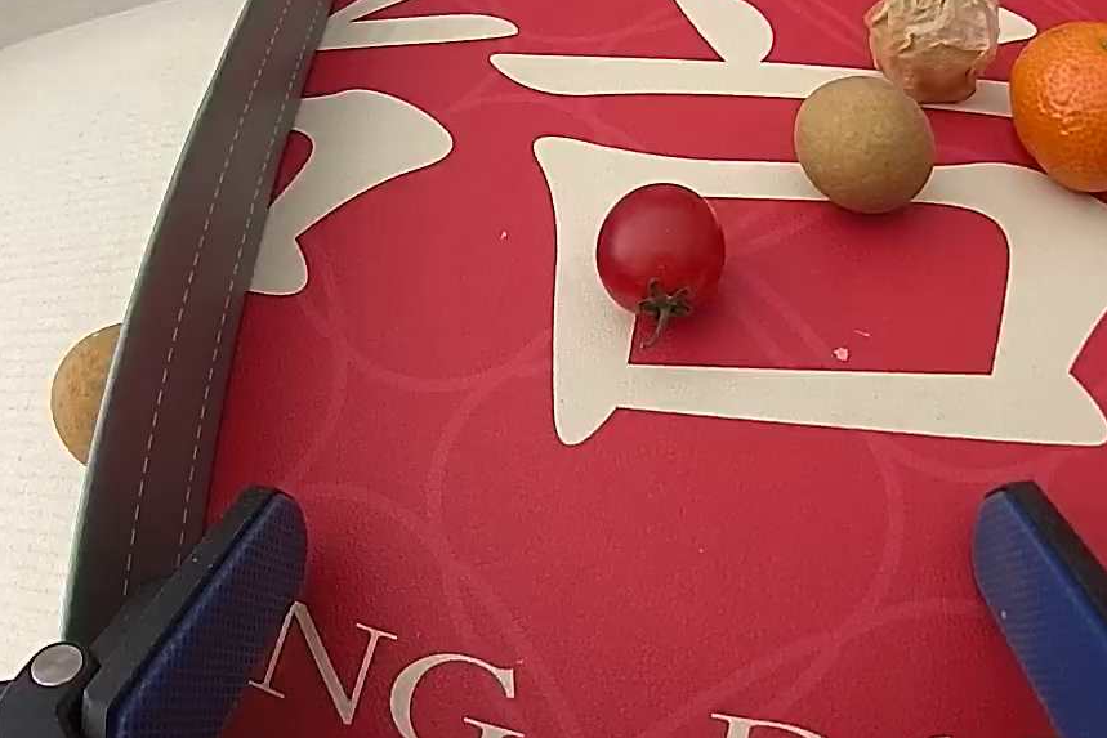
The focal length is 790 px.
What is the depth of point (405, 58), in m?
0.186
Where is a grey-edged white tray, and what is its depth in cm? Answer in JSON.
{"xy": [210, 215], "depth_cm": 12.9}
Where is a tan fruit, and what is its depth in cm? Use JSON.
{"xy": [85, 396], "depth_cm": 10.4}
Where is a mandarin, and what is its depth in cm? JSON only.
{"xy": [1090, 106], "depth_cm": 13.0}
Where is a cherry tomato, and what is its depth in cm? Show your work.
Location: (659, 247)
Edge pixels: (629, 193), (692, 312)
Apparent span = √((692 - 629)² + (312 - 193)²) = 135 px
True span ≈ 2.2 cm
Distance from the camera = focal length × true span / apparent span = 790 × 2.2 / 135 = 12.9 cm
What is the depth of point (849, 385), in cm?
12.7
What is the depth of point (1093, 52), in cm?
13.2
